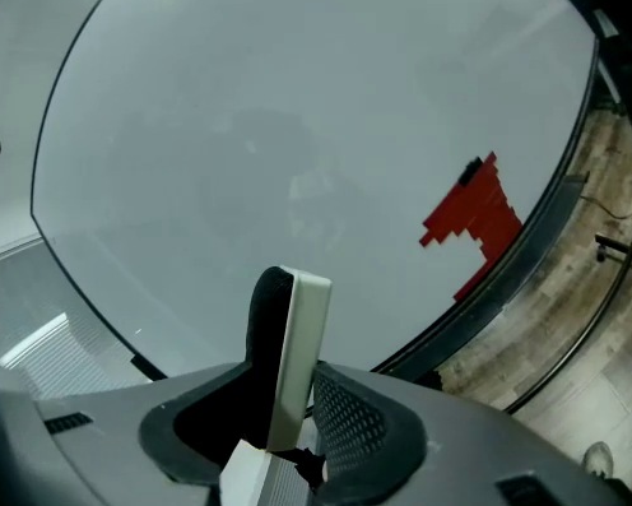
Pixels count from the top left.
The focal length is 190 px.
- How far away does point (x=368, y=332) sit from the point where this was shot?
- Approx. 20 centimeters
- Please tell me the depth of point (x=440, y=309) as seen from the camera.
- Approx. 19 centimeters
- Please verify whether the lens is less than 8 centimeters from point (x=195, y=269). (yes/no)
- No
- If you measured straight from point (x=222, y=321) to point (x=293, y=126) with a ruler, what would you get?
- Approx. 21 centimeters
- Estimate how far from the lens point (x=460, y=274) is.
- Approx. 18 centimeters
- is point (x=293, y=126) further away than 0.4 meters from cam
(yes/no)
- No
